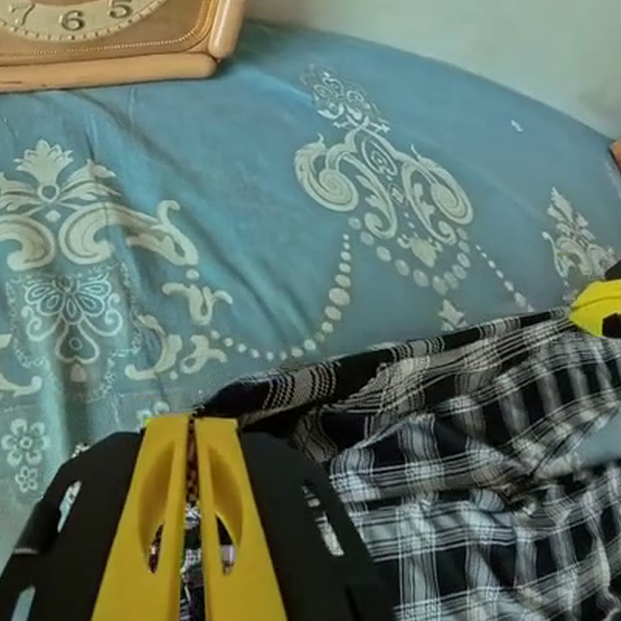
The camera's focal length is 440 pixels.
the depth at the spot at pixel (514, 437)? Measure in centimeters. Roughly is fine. 48
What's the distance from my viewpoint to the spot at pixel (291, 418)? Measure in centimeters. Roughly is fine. 36
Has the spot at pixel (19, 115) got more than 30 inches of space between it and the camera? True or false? false
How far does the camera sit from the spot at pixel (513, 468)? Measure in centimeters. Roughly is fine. 45
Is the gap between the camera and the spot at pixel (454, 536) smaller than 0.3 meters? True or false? false
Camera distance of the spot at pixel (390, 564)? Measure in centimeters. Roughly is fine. 35
